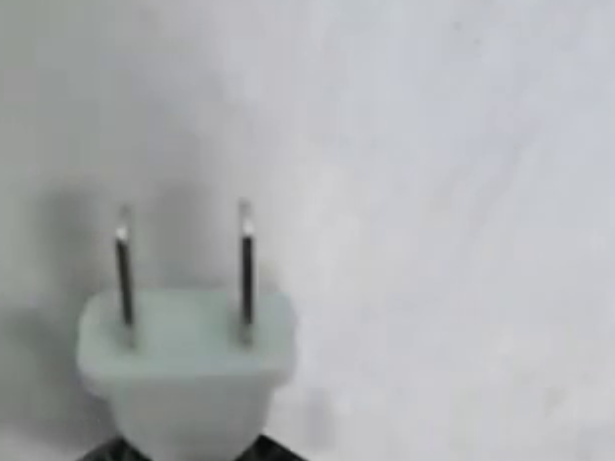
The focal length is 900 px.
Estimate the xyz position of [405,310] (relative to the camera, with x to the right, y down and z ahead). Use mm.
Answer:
(15, 12, 140)

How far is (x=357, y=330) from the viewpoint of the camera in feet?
0.462

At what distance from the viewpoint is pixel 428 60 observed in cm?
11.9

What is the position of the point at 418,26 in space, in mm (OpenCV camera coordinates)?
(14, -25, 117)

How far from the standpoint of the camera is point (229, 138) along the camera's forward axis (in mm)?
121

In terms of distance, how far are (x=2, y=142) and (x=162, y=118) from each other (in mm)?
22

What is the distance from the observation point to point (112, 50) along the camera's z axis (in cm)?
11.3

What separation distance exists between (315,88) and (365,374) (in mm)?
50

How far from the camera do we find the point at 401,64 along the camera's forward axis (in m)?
0.119

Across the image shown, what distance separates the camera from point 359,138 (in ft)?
0.405

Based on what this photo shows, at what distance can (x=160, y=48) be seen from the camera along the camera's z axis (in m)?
0.113

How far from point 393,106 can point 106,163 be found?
0.039 meters

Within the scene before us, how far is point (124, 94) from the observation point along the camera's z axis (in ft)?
0.381

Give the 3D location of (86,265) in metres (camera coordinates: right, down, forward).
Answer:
(-0.032, 0.005, 0.130)

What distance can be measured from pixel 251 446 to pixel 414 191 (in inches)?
1.65

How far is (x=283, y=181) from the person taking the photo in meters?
0.126
